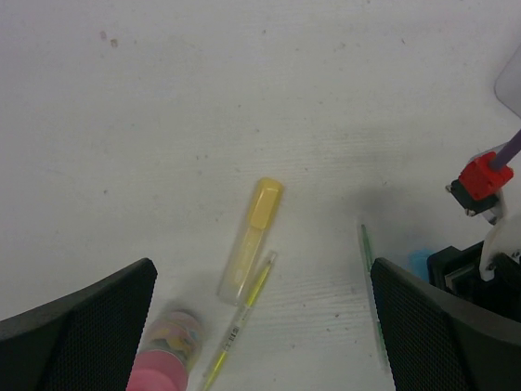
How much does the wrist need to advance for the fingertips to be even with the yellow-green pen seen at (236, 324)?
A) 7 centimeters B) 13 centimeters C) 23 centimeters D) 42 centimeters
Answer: A
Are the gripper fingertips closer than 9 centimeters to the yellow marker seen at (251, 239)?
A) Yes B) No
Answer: B
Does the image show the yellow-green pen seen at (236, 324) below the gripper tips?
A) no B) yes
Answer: B
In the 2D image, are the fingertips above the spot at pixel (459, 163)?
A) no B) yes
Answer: A
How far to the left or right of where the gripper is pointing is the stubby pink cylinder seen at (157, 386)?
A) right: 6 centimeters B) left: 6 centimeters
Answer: B
